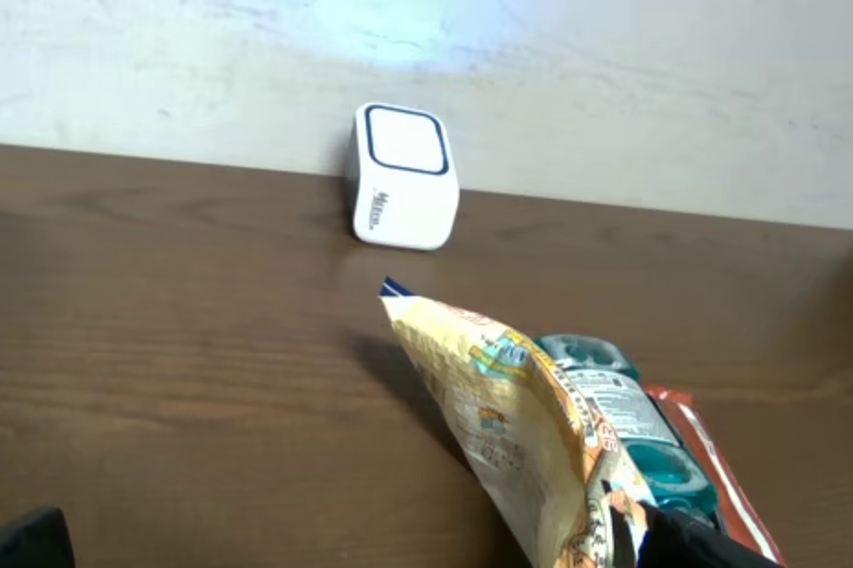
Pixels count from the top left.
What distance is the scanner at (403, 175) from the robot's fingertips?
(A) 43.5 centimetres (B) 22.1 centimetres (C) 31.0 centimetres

(A) 43.5 centimetres

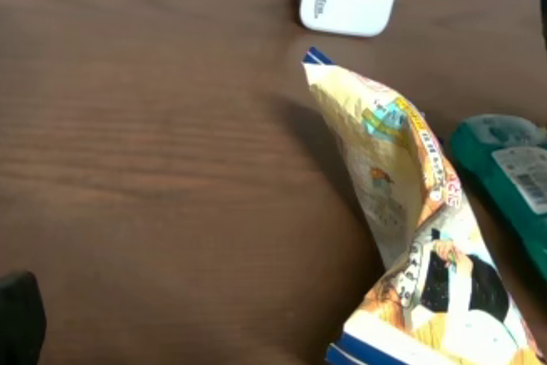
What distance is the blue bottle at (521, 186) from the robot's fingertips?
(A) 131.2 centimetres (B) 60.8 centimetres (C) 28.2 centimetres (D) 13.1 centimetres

(C) 28.2 centimetres

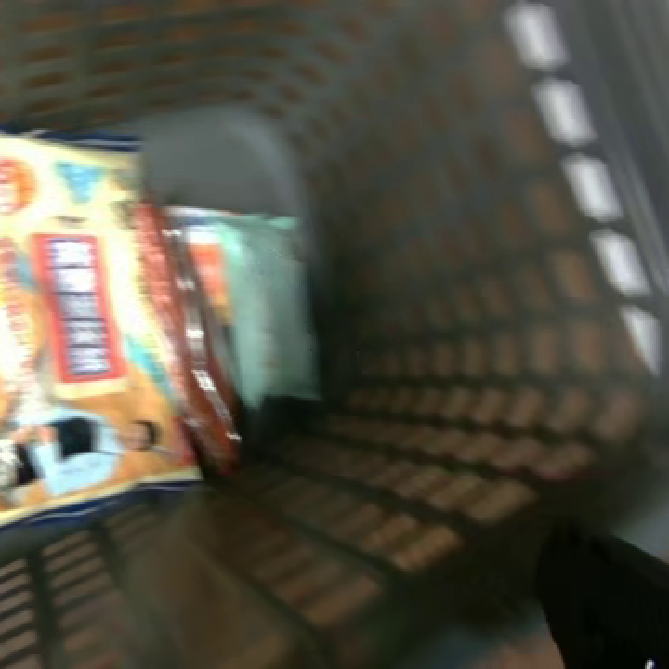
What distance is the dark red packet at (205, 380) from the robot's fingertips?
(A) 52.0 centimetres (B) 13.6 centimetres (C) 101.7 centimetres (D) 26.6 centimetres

(D) 26.6 centimetres

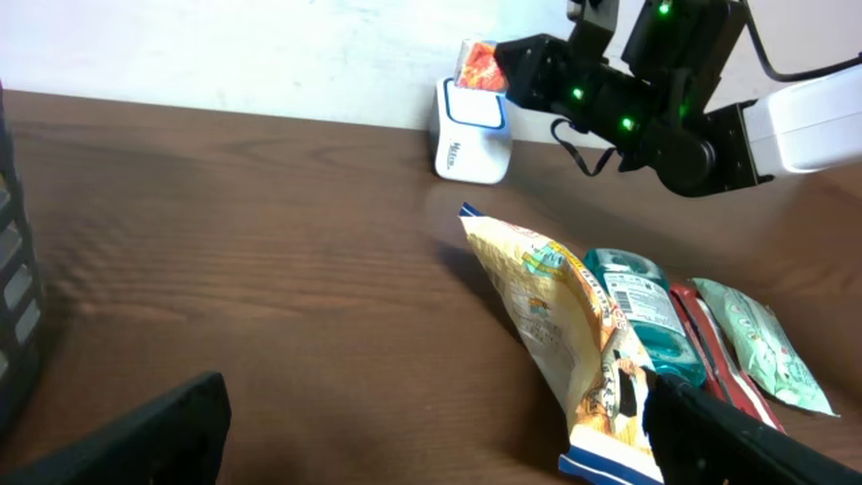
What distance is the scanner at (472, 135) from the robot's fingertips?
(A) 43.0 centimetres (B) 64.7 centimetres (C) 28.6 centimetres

(A) 43.0 centimetres

